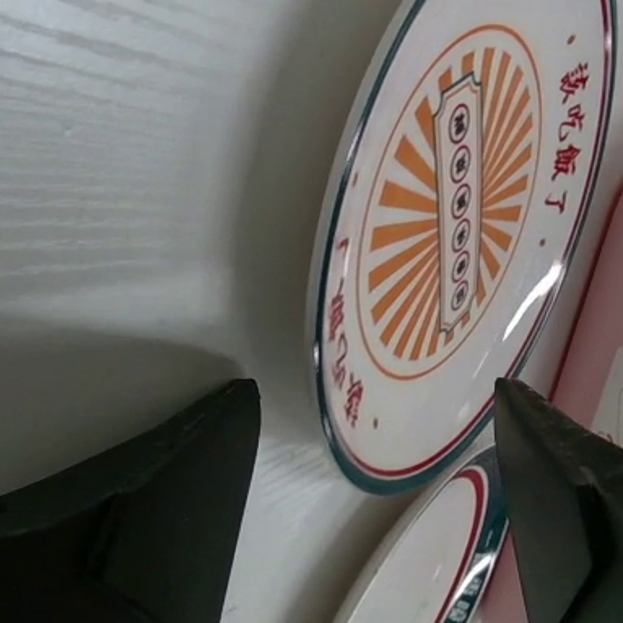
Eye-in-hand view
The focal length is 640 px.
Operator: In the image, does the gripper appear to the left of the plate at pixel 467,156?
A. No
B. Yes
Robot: B
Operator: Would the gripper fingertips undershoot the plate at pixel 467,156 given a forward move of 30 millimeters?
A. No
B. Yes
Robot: B
